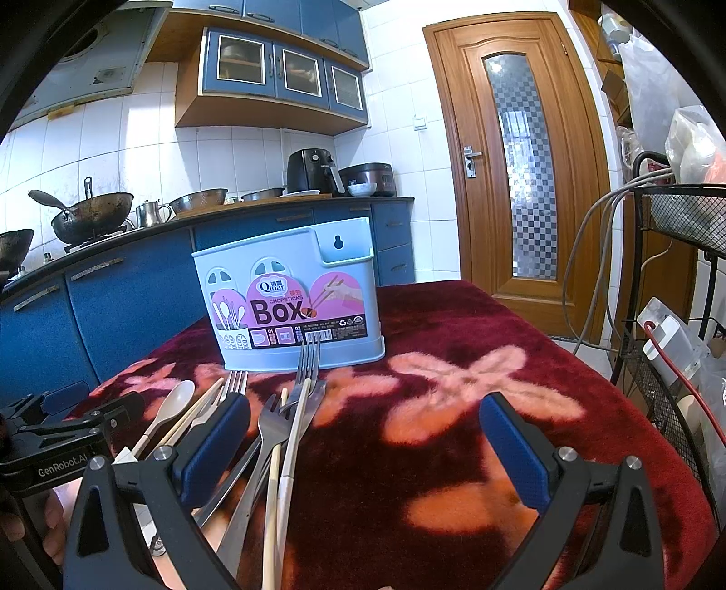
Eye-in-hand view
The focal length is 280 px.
Between the spot at x=473, y=474 and the spot at x=350, y=302, the more distant from the lens is the spot at x=350, y=302.
Seen from the camera, the spot at x=474, y=117 lies at a depth of 112.9 centimetres.
The spot at x=485, y=189 lies at roughly 126.9 centimetres from the camera.
Measured from the camera, the spot at x=327, y=441 is 16.7 centimetres away.
